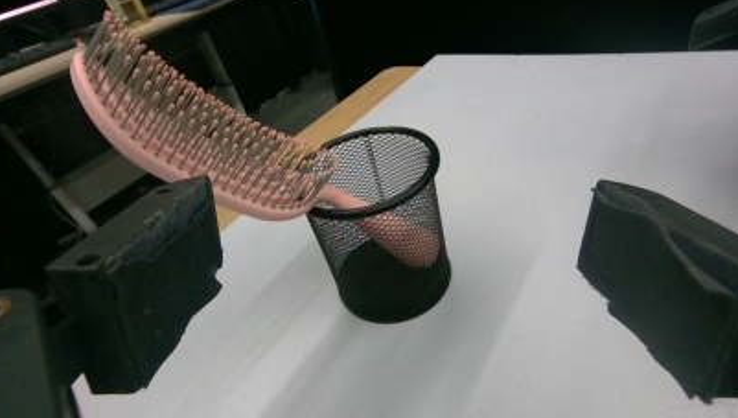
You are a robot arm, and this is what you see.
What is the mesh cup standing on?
A white tabletop
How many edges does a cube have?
Twelve edges
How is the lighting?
The tabletop is brightly lit, while the background is quite dark.
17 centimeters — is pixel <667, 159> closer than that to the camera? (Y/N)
N
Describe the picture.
A pink hairbrush rests handle-down in a black mesh cup on a white surface, with dark gripper fingers at either side.
